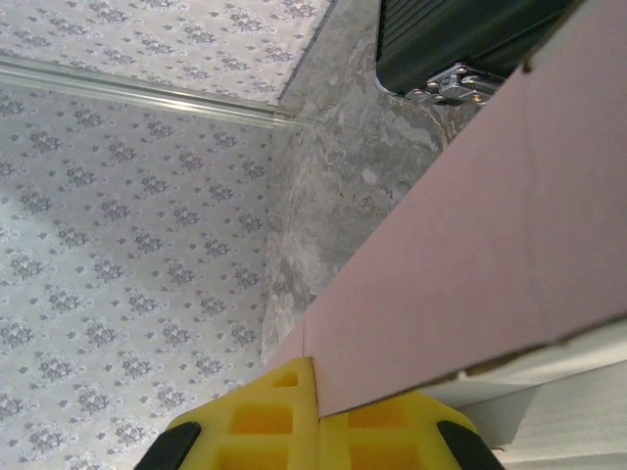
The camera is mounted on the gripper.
1. Say which is more distant from the camera: pixel 182,23 or pixel 52,258.
Pixel 52,258
2. What's the z-distance of pixel 124,304 from the camera?
Approximately 0.708 meters
3. Say the depth of pixel 378,241.
Approximately 0.074 meters
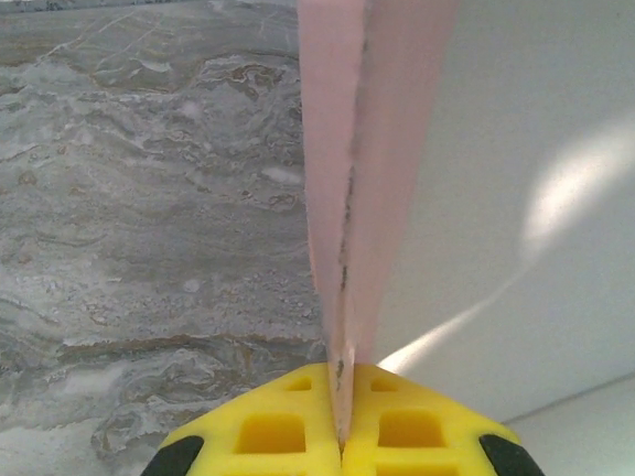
4. Say which is more distant from the camera: pixel 262,411 or pixel 508,348.
Pixel 508,348
5. What's the z-distance of pixel 194,326 from the camera?
Approximately 0.292 meters
6. Say the depth of pixel 32,11.
Approximately 0.461 meters
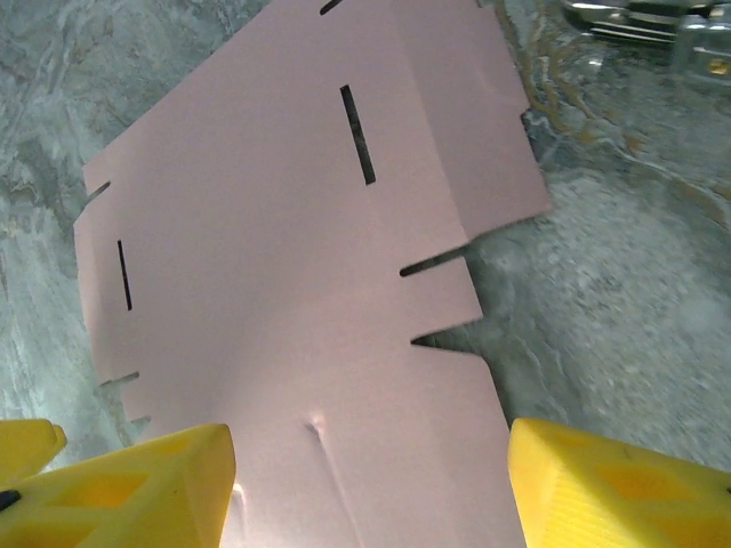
7. Say which is more distant from the camera: pixel 146,151 or pixel 529,274.
Pixel 146,151
8. What's the z-distance of pixel 374,179 from the camera?
Approximately 0.204 meters
9. Say the depth of pixel 393,497.
Approximately 0.196 meters
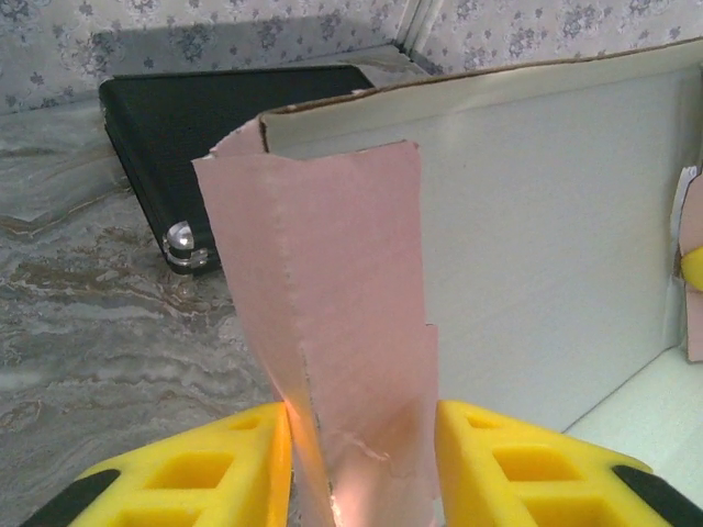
10. Say which is more distant from the camera: pixel 189,367 or pixel 589,400.
Pixel 189,367
11. What's the z-distance of pixel 203,417 from the camera?
Approximately 0.307 meters
12. Say the depth of pixel 345,32.
Approximately 0.691 meters
